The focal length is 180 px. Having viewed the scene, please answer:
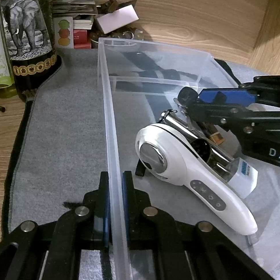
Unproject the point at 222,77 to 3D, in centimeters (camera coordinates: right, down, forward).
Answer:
(11.1, -8.0, 20.6)

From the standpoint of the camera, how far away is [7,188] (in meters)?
0.13

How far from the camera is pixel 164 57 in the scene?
0.718 ft

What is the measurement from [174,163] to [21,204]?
0.458ft

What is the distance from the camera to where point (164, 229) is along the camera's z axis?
0.221 feet

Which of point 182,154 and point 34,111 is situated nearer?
point 182,154

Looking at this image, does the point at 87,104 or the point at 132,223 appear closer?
the point at 132,223

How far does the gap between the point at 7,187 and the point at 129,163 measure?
5.11 inches

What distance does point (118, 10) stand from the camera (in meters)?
0.25

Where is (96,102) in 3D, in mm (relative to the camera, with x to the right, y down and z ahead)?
(-56, -48, 219)

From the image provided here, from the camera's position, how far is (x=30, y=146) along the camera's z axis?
0.16 meters

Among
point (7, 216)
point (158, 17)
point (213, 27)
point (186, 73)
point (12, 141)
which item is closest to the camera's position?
point (7, 216)

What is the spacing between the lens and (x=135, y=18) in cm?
26.8

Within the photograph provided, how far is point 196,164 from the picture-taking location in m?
0.14

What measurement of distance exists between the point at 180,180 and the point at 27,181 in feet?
0.47

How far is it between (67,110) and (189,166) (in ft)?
0.51

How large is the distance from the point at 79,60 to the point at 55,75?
0.06m

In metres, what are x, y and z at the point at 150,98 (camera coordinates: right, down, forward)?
(0.016, -0.059, 0.246)

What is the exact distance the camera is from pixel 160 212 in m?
0.08

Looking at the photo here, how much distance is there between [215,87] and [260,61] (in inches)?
15.94

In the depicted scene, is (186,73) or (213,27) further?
(213,27)

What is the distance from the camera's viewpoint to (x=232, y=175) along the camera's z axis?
0.483 feet

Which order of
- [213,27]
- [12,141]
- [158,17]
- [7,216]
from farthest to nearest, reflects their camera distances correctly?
[213,27] → [158,17] → [12,141] → [7,216]
